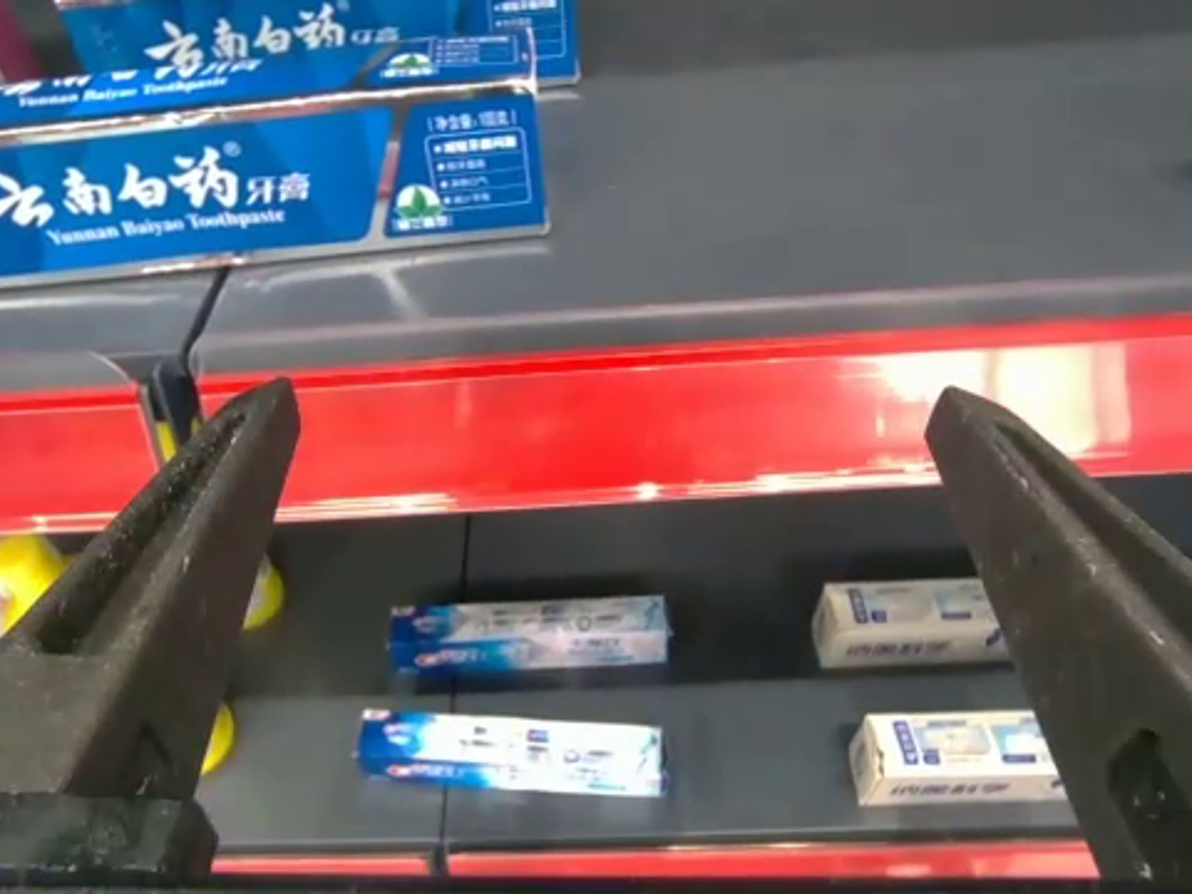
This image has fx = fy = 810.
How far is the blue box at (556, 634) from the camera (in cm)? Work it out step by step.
True size ≈ 20.8 cm
Endpoints: (390, 642), (668, 629)
Apparent size = √((668 - 390)² + (642 - 629)²) = 278 px
Distance from the camera = focal length × true size / apparent size = 810 × 20.8 / 278 = 60.6 cm
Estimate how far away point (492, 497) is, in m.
0.215
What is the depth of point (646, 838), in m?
0.526
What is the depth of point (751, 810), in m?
0.533
